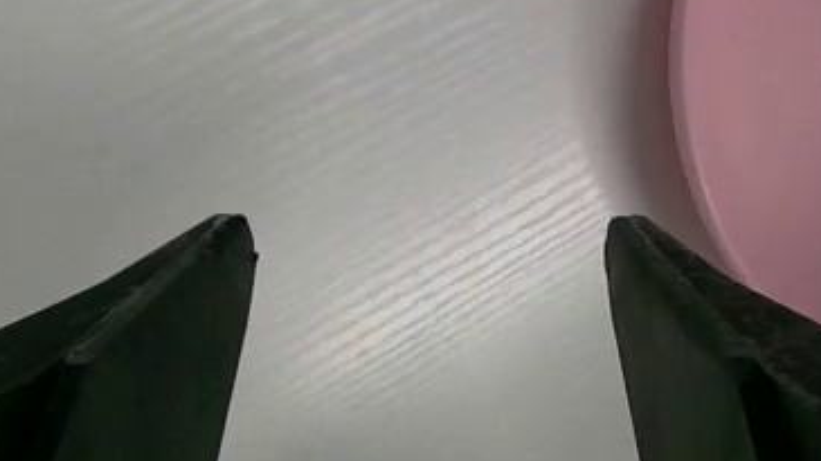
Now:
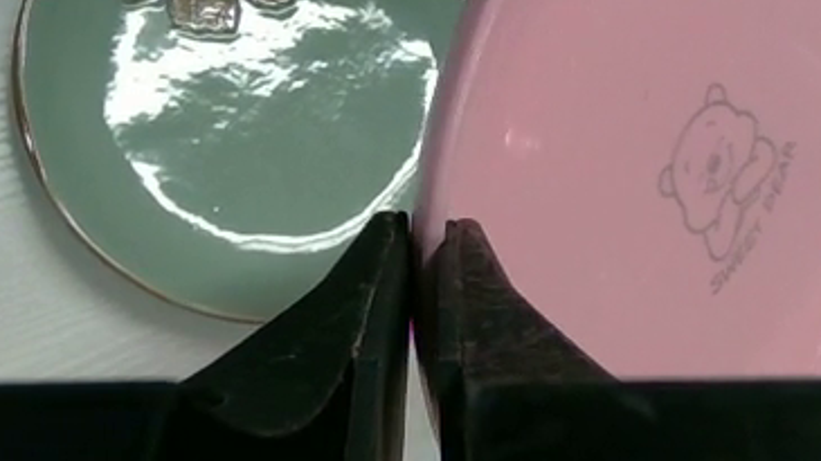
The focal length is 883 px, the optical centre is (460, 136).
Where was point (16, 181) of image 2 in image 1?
out of view
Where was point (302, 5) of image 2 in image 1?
out of view
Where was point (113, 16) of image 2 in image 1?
out of view
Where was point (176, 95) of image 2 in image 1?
out of view
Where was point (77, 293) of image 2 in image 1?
out of view
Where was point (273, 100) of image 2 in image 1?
out of view
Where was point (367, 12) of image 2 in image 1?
out of view
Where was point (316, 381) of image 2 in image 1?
on the gripper
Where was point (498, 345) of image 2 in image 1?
on the gripper
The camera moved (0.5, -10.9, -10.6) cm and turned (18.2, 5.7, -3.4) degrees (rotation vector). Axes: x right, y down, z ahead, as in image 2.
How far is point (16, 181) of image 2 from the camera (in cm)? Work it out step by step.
Match in image 1: out of view, so can't triangulate
Depth ≈ 31.4 cm
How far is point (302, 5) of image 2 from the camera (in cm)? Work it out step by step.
Match in image 1: out of view, so can't triangulate
Depth ≈ 38.3 cm
